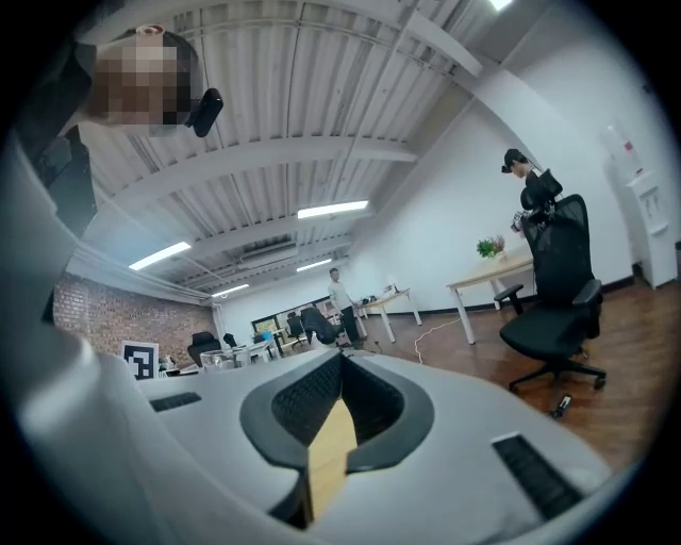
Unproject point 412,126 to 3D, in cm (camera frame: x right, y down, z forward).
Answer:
(109.1, -217.0, 187.2)

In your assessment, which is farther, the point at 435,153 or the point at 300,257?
the point at 300,257

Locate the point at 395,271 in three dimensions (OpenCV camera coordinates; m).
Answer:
(1.334, 0.118, 3.854)

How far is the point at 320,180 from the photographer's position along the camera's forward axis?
8.270ft

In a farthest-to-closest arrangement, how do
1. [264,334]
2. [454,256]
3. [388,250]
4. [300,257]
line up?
1. [300,257]
2. [388,250]
3. [264,334]
4. [454,256]

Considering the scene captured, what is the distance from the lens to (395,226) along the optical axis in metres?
3.39

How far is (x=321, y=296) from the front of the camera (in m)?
5.33

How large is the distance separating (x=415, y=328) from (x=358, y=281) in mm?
3080

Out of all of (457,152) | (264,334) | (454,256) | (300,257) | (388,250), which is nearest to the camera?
(457,152)

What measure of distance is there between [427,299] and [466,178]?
238.5 cm

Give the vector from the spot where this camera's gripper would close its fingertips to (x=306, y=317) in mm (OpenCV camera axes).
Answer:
(-608, 853, 2658)

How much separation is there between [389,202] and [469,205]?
5.645 ft

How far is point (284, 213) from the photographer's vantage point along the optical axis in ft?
9.87

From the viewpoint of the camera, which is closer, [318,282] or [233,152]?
[233,152]

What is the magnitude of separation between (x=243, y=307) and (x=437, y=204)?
568.6cm

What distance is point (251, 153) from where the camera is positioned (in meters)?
1.39

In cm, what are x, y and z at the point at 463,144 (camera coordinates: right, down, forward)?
(166.2, -167.7, 154.2)

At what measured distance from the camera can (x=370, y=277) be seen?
16.382 ft

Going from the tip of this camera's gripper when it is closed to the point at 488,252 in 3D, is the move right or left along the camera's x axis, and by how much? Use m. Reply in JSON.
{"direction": "right", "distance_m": 1.481}

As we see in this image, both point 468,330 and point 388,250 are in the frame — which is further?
point 388,250

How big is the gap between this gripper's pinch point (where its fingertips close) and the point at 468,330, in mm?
2060

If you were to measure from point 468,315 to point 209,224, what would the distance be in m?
4.60

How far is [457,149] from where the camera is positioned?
165.7 cm

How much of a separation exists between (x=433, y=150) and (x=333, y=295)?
315.0cm

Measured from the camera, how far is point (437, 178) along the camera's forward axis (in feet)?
6.97

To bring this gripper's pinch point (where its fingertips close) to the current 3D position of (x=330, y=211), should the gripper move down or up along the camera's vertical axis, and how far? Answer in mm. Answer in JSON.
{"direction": "up", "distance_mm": 926}

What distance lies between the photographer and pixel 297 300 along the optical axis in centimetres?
507.5
